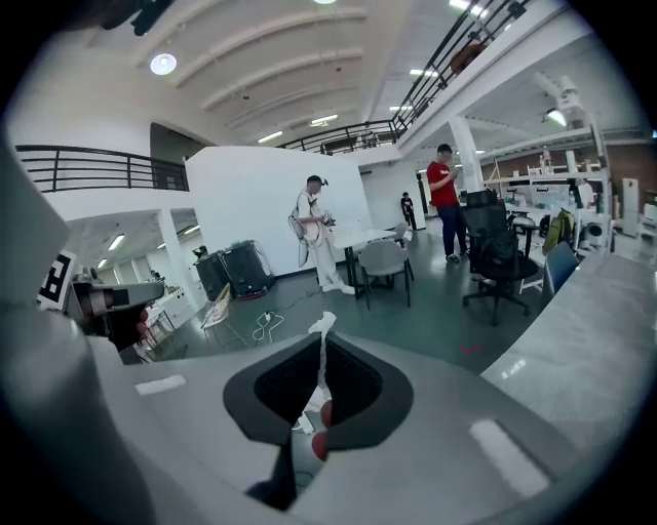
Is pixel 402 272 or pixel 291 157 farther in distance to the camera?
pixel 291 157

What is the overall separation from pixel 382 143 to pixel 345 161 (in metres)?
2.497

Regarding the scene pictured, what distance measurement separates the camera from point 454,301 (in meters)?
1.276

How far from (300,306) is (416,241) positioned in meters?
3.163

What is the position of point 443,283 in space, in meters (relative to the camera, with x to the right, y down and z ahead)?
(1.406, 0.291, 1.620)

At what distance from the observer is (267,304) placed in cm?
239.0

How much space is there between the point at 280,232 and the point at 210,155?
8.243 ft

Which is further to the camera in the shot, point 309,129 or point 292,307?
point 309,129

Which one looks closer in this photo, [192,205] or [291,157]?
[291,157]

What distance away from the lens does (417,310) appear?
137.9 centimetres

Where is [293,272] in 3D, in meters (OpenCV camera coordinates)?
(-0.745, 0.278, 3.336)

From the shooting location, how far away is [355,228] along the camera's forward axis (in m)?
1.757

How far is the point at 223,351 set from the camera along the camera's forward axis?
1.449 meters

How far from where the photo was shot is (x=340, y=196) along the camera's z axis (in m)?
2.856

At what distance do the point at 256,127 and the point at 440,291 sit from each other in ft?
27.252

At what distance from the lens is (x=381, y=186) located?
485.8 centimetres

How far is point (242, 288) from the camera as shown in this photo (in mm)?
2762

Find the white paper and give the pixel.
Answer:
(321, 355)
